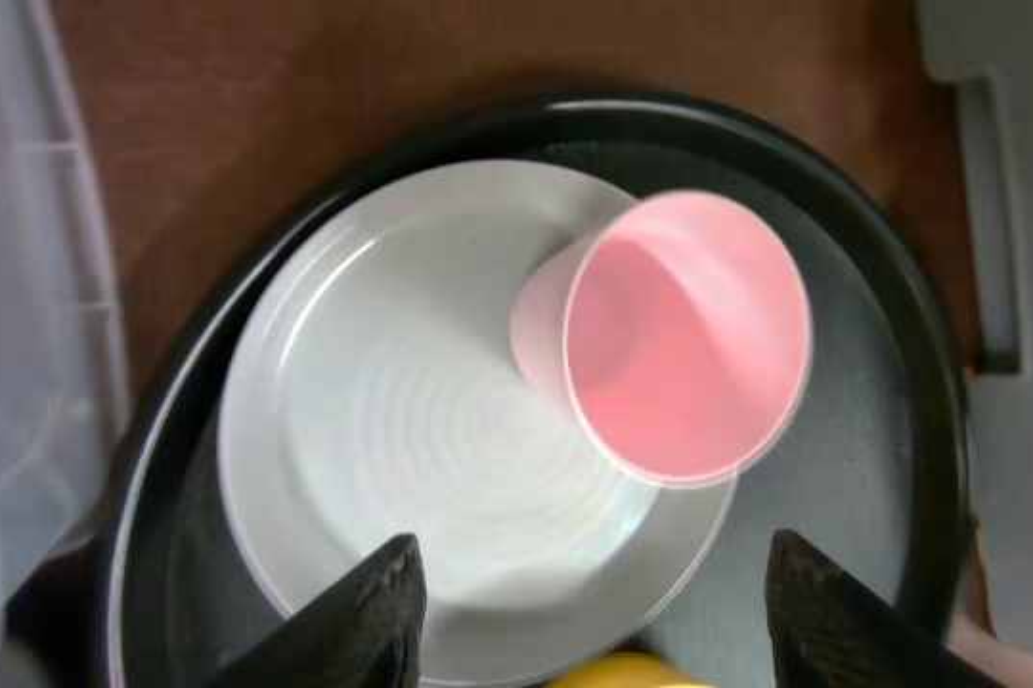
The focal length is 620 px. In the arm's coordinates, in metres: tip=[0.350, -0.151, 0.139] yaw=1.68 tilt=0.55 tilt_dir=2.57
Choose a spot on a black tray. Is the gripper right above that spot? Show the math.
Black tray: pixel (856, 484)
Where the gripper would land: (457, 420)
Offset right in the picture: about 0.196 m
Offset up in the picture: about -0.043 m
Picture right, in the arm's axes = (cos(yaw), sin(yaw)) = (cos(1.68), sin(1.68)) = (-0.109, 0.994)
Picture up, in the arm's axes = (-sin(yaw), cos(yaw)) = (-0.994, -0.109)
Move = offset right * picture right + offset up * picture up = 0.196 * (-0.109, 0.994) + (-0.043) * (-0.994, -0.109) = (0.021, 0.200) m
New position = tip + move = (0.350, -0.151) + (0.021, 0.200) = (0.371, 0.049) m
Length of the move = sqrt(0.021^2 + 0.200^2) = 0.201 m
Lined up (within 0.02 m)? 0.201 >= 0.02, so no
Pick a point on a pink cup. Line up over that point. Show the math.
Pink cup: pixel (660, 327)
Where the gripper would land: (457, 420)
Offset right in the picture: about 0.068 m
Offset up in the picture: about 0.035 m
Picture right, in the arm's axes = (cos(yaw), sin(yaw)) = (cos(1.68), sin(1.68)) = (-0.109, 0.994)
Picture up, in the arm's axes = (-sin(yaw), cos(yaw)) = (-0.994, -0.109)
Move = offset right * picture right + offset up * picture up = 0.068 * (-0.109, 0.994) + 0.035 * (-0.994, -0.109) = (-0.042, 0.064) m
New position = tip + move = (0.350, -0.151) + (-0.042, 0.064) = (0.308, -0.087) m
Length of the move = sqrt((-0.042)^2 + 0.064^2) = 0.077 m
Lined up before moving (within 0.02 m)? 0.077 >= 0.02, so no
